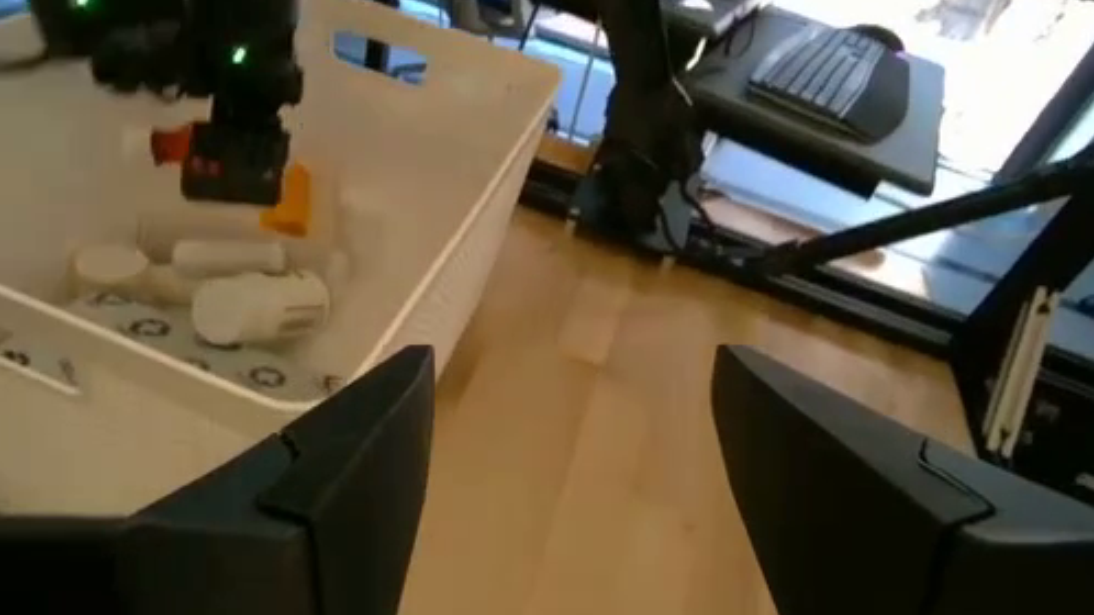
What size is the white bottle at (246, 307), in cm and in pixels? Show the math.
Real size ≈ 9.7 cm
Edge pixels: (191, 312), (327, 302)
Size in pixels = √((327 - 191)² + (312 - 302)²) = 136 px
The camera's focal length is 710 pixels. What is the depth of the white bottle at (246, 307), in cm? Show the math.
Distance = focal length × real size / size in pixels = 710 × 9.7 / 136 = 50.6 cm
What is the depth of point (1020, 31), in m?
2.859
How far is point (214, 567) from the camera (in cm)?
4.3
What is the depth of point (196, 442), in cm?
26.8
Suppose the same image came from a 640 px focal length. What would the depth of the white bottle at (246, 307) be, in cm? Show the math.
Distance = focal length × real size / size in pixels = 640 × 9.7 / 136 = 45.6 cm
